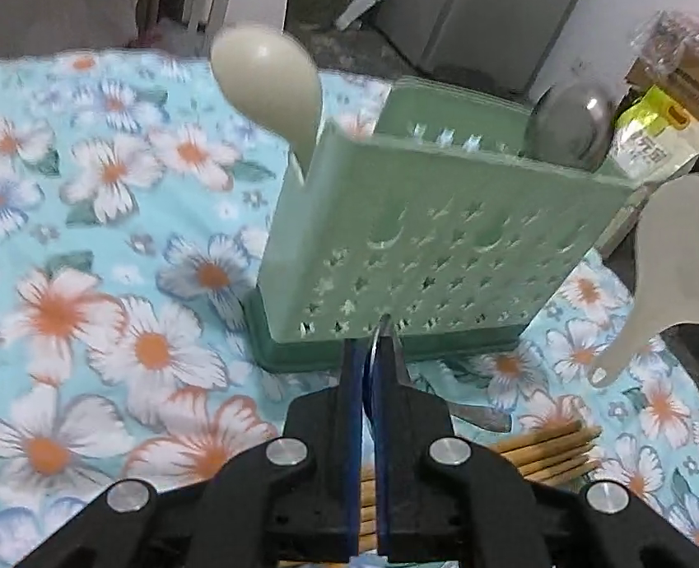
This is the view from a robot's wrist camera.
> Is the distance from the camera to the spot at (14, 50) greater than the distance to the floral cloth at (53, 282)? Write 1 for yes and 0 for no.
1
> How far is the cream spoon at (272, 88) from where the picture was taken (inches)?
8.2
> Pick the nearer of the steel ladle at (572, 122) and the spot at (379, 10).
steel ladle at (572, 122)
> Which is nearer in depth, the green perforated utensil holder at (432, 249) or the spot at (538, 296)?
green perforated utensil holder at (432, 249)
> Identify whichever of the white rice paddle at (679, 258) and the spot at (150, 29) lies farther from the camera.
spot at (150, 29)
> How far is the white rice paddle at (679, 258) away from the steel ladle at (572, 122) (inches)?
3.3
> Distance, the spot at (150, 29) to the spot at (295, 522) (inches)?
65.4
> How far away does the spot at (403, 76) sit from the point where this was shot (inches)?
75.0
